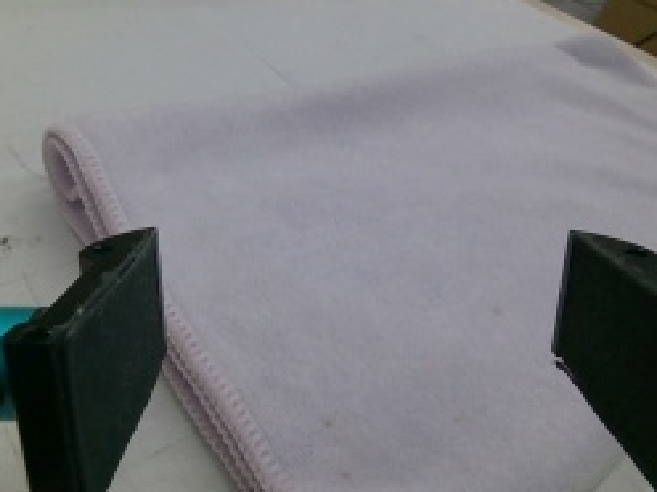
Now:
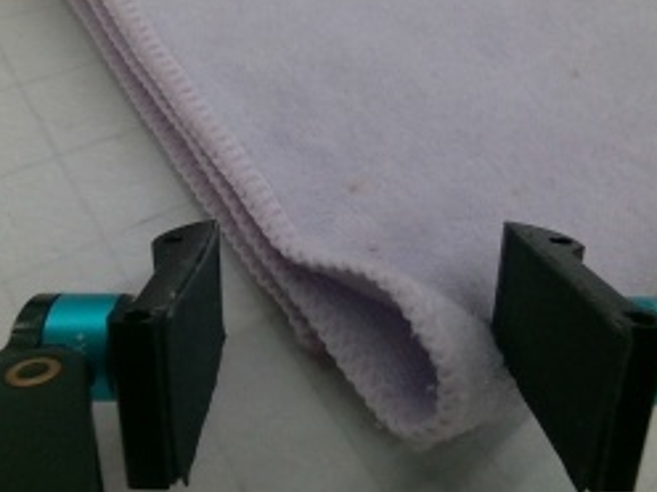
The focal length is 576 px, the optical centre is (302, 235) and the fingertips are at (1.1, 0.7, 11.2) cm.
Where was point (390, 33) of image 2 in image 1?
[354, 278]
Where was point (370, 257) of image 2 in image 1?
[343, 481]
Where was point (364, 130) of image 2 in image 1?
[334, 371]
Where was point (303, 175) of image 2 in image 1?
[287, 414]
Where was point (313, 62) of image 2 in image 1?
[293, 313]
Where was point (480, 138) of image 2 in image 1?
[426, 373]
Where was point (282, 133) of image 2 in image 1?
[270, 377]
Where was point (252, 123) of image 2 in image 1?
[247, 370]
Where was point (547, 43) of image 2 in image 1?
[473, 285]
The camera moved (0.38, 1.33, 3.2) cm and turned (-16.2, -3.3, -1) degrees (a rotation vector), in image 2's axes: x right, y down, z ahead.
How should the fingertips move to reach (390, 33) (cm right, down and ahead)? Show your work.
Match in image 1: (354, 278)
Lens distortion: small
Without the rotation = (354, 278) rotated by (16.2, 3.3, 1) degrees = (390, 114)
Disparity in y = 114 − 33 = 81 px
Pixels from centre = 114 − 235 = -121 px
Depth = (focal length × move down − pixels from centre × move ahead) ÷ disparity = (576 × 1.33 − (-121) × 3.2) ÷ 81 = (766.08 − (-387.2)) ÷ 81 = 1153.28 ÷ 81 = 14.2 cm
Right of the camera = (x − centre x) × depth ÷ focal length = (390 − 302) × 14.2 ÷ 576 = 2.2 cm
Down from the camera = (y − centre y) × depth ÷ focal length = (33 − 235) × 14.2 ÷ 576 = -5.0 cm
Offset = (right, down, depth) − fingertips = (2.2, -5.0, 14.2) − (1.1, 0.7, 11.2) = (1.1, -5.7, 3.0) cm
Would closing now pinch that exact spot? no
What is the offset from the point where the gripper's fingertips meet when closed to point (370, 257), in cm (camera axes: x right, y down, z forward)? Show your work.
Match in image 1: (343, 481)
Lens distortion: small
Without the rotation = (343, 481) rotated by (16.2, 3.3, 1) degrees = (370, 307)
Disparity in y = 307 − 257 = 50 px
Pixels from centre = 307 − 235 = 72 px
Depth = (focal length × move down − pixels from centre × move ahead) ÷ disparity = (576 × 1.33 − 72 × 3.2) ÷ 50 = (766.08 − 230.4) ÷ 50 = 535.68 ÷ 50 = 10.7 cm
Right of the camera = (x − centre x) × depth ÷ focal length = (370 − 302) × 10.7 ÷ 576 = 1.3 cm
Down from the camera = (y − centre y) × depth ÷ focal length = (257 − 235) × 10.7 ÷ 576 = 0.4 cm
Offset = (right, down, depth) − fingertips = (1.3, 0.4, 10.7) − (1.1, 0.7, 11.2) = (0.2, -0.3, -0.5) cm
Would closing now pinch that exact spot? yes
